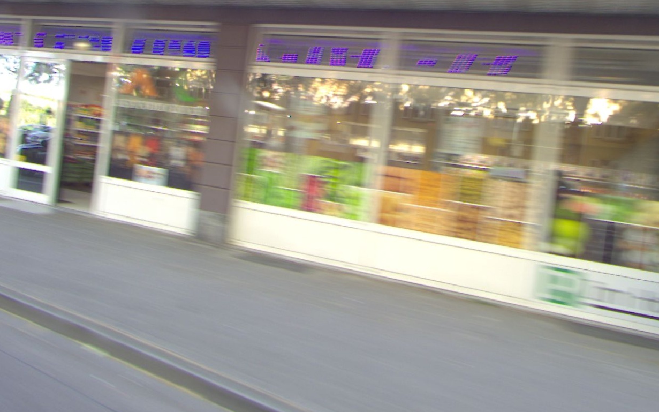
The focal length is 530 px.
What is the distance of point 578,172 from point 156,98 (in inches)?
502

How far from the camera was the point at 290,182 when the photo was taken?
7.05 m

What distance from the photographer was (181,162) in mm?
7724

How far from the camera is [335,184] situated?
6.71 meters

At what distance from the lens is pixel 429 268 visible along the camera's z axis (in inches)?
247

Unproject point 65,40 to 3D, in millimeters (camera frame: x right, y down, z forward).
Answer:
(-4837, -2915, 9845)

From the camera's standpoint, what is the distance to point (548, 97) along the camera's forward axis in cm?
561

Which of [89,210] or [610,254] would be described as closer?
[610,254]

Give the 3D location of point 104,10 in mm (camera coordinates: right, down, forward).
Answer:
(-3447, -2880, 8175)

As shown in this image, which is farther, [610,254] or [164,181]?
[164,181]

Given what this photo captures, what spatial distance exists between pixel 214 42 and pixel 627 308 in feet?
23.3

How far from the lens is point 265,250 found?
7218 mm

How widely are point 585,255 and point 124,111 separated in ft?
22.2

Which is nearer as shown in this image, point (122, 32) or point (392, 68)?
point (392, 68)

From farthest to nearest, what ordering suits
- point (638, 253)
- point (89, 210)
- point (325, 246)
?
1. point (89, 210)
2. point (325, 246)
3. point (638, 253)

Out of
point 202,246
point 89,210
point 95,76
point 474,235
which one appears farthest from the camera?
point 95,76

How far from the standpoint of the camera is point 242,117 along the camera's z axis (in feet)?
23.7

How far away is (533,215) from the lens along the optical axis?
578 centimetres

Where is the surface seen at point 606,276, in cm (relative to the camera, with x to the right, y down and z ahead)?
(295, 72, 550)

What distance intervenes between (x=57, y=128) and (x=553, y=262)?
774 cm

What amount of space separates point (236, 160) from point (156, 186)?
151 centimetres

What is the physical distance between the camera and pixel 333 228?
6811mm

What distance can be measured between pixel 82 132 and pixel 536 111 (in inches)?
460
